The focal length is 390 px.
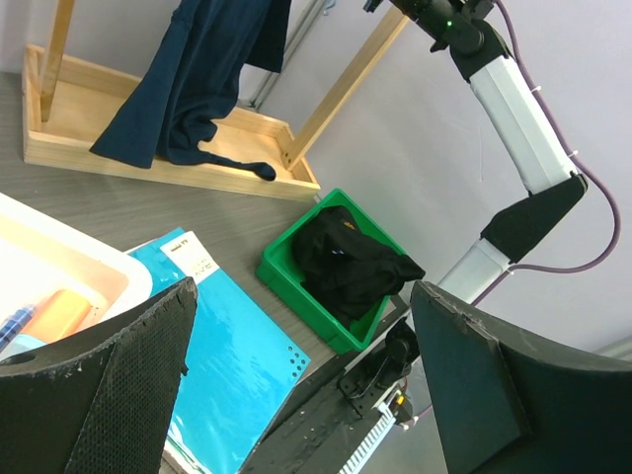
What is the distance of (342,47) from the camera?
38.10 inches

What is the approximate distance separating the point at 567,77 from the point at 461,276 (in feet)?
1.552

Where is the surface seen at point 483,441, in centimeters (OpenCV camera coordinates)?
(3.9, 4.8, 9.0)

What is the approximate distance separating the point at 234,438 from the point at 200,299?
19.9 cm

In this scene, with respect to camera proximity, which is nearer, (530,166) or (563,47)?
(530,166)

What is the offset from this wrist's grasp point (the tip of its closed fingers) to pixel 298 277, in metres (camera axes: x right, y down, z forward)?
(-0.032, 0.058, 0.614)

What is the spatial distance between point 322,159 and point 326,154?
19mm

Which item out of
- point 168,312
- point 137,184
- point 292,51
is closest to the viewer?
point 168,312

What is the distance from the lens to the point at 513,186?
80.8cm

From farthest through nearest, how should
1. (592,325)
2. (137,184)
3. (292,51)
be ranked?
1. (292,51)
2. (592,325)
3. (137,184)

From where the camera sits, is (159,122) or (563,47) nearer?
(159,122)

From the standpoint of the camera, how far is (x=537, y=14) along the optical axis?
724 millimetres

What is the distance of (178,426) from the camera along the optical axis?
0.453 m

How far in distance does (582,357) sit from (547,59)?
33.20 inches

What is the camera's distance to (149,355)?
10.5 cm

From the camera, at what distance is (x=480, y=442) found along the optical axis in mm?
92

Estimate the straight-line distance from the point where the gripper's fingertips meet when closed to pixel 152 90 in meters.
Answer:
0.404

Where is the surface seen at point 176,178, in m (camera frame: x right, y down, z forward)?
(-0.262, -0.113, 0.719)

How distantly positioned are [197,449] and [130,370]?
1.400 ft

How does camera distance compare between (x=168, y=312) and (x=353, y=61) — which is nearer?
(x=168, y=312)

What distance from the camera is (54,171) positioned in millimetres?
594

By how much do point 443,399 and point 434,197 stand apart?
0.843 meters

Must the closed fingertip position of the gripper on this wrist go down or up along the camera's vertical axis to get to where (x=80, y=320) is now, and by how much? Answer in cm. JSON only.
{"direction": "down", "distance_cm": 3.4}

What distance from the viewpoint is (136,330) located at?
0.097m

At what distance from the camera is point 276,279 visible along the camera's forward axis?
683 millimetres

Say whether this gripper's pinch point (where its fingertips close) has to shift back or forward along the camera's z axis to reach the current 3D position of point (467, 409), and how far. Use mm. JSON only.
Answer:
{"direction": "back", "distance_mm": 50}

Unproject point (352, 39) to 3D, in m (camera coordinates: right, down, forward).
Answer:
(0.086, -0.491, 0.950)
